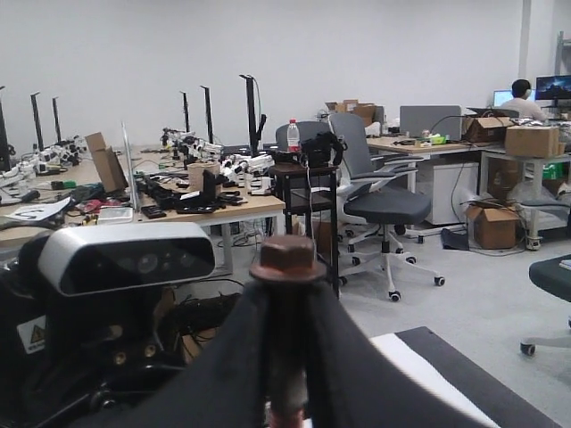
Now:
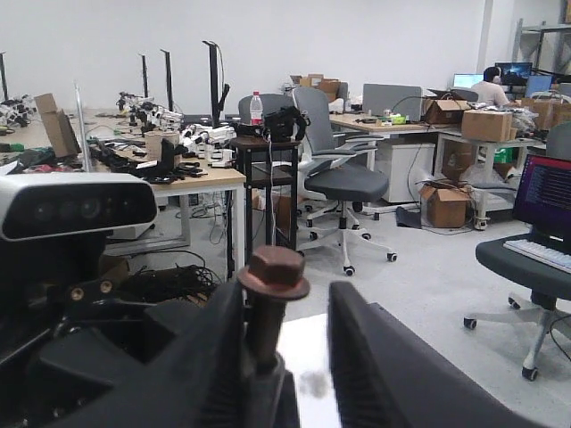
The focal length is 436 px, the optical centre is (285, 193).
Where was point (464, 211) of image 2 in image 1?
[514, 231]
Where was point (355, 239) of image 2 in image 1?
[399, 263]
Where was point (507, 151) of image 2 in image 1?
[556, 166]
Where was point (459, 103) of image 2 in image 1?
[501, 120]
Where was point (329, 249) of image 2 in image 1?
[373, 274]
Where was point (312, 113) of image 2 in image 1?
[349, 138]
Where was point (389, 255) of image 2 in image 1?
[436, 279]
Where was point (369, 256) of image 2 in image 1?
[415, 280]
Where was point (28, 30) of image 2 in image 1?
[79, 75]
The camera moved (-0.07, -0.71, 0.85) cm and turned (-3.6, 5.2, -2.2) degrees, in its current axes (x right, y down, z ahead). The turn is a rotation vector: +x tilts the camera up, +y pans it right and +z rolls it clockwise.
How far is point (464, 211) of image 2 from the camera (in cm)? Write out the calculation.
Match in image 1: (514, 231)
Lens distortion: small
Corrected for the turn = (514, 231) rotated by (3.6, -5.2, 2.2) degrees = (464, 210)
Shift in y = 210 - 211 = -1 px, too small to triangulate
Depth: about 311.8 cm
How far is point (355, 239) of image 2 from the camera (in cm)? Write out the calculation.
Match in image 1: (399, 263)
Lens distortion: small
Corrected for the turn = (399, 263) rotated by (3.6, -5.2, 2.2) degrees = (355, 238)
Shift in y = 238 - 239 = -1 px, too small to triangulate
Depth: about 283.3 cm
